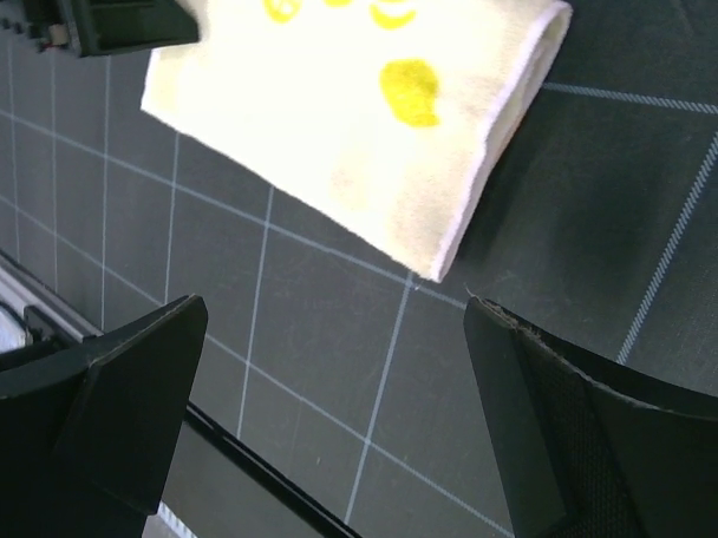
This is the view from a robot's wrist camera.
Looking down the gripper's axis, how far ahead of the tips is the towel located at 372,92?

12.2 centimeters from the fingertips.

Tell me which way, left or right, the TCP should go for the towel located at 372,92.

Looks like right.

